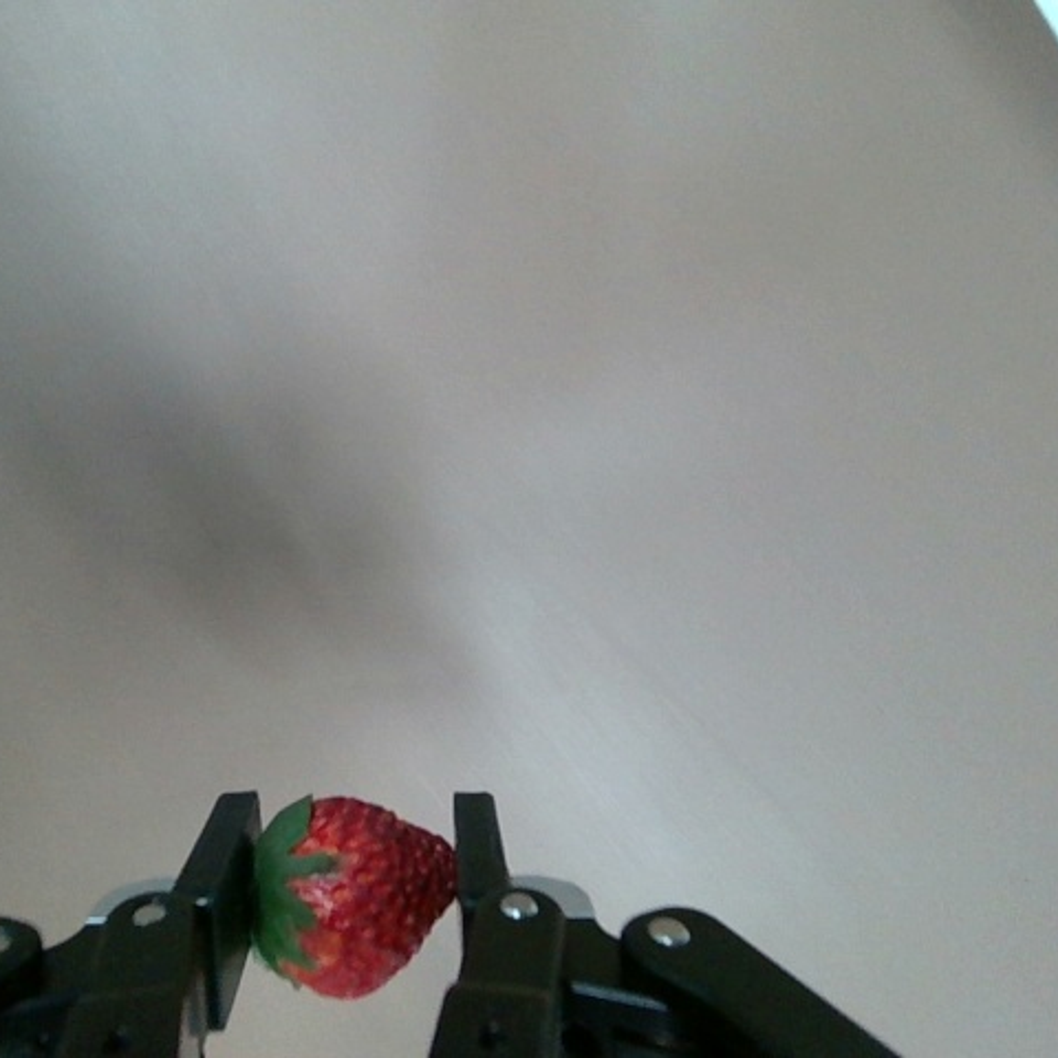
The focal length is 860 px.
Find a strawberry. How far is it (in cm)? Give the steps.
Position in the image: (355, 882)
Opposite edges: (256, 852), (422, 939)
Apparent size = √((422 − 256)² + (939 − 852)²) = 187 px
True size ≈ 3.0 cm
Distance from the camera = focal length × true size ÷ apparent size = 860 × 3.0 ÷ 187 = 13.8 cm
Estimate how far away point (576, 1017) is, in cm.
10.4
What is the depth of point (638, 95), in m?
0.263
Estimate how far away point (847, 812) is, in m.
0.264
